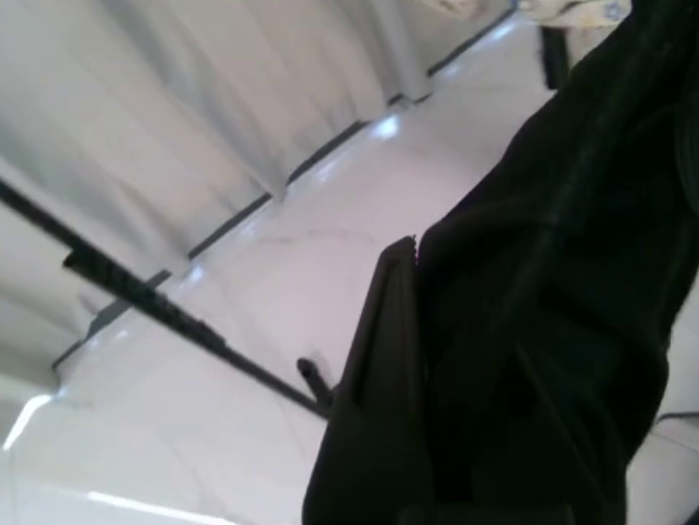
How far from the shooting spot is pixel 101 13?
1204mm

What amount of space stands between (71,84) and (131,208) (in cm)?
38.0

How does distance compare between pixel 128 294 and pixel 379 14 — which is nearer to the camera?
pixel 128 294

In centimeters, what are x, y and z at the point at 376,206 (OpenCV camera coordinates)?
(8.3, -16.5, 152.2)

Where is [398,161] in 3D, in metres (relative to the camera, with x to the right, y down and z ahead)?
(0.154, -0.312, 1.583)

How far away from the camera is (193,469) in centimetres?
129.9

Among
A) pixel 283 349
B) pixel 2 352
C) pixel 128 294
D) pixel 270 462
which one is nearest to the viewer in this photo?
pixel 128 294

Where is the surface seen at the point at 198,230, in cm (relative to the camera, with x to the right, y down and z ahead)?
(-48.4, -10.4, 169.4)

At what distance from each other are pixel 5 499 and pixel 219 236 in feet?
3.16

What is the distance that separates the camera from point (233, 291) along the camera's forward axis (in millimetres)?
1575

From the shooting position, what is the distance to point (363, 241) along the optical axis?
1470 mm

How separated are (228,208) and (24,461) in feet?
3.15

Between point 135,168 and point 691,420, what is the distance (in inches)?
56.31

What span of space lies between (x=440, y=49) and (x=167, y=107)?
0.88 meters

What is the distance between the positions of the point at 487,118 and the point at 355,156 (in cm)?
43.1

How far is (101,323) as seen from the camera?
5.592ft

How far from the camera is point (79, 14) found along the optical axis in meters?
1.19

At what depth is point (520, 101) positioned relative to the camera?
150.0cm

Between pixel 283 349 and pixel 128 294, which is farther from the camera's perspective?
pixel 283 349

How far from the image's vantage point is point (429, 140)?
5.150 ft

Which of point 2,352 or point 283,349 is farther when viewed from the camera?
point 2,352

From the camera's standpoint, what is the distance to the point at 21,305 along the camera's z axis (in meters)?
1.55

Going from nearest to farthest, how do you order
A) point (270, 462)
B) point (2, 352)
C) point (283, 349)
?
point (270, 462) → point (283, 349) → point (2, 352)
